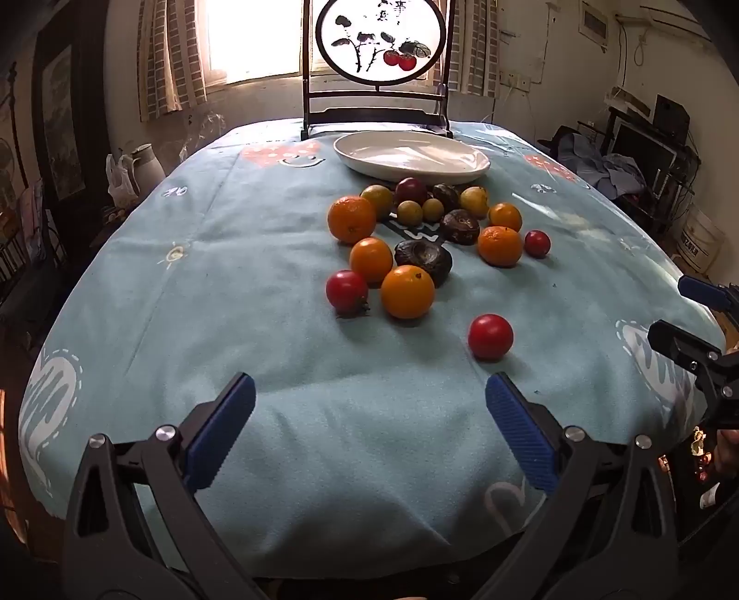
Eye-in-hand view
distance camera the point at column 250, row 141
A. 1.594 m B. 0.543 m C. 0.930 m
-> B
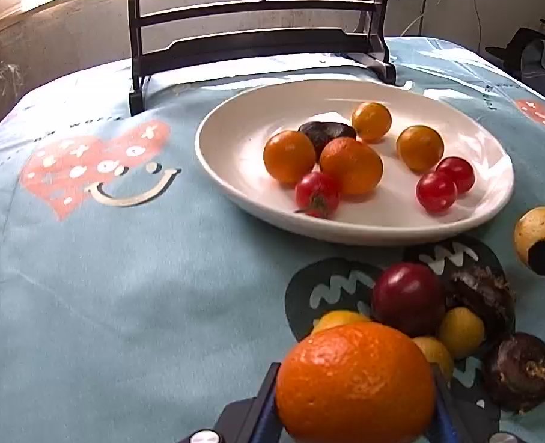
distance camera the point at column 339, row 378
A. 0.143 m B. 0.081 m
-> B
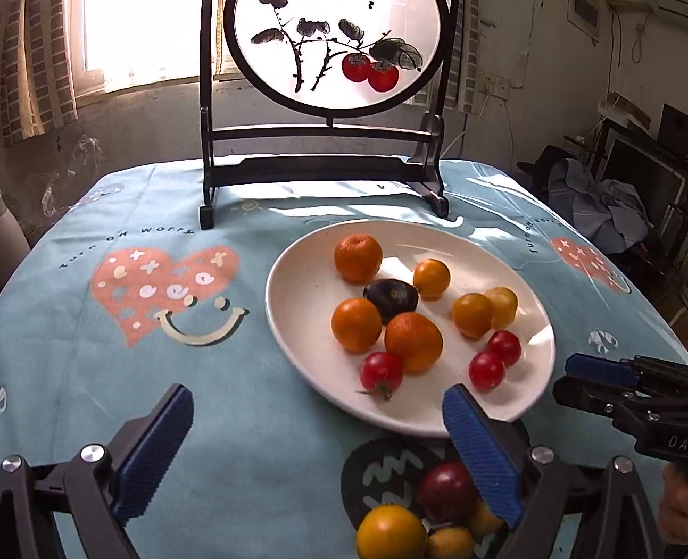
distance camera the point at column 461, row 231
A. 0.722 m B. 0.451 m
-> B
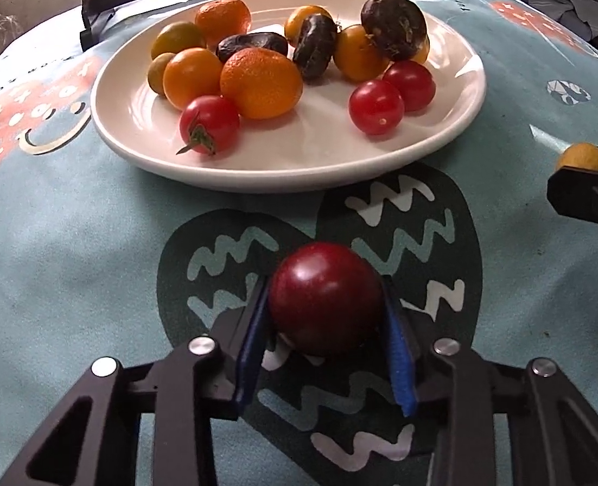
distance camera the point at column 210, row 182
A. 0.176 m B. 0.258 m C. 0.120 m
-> C
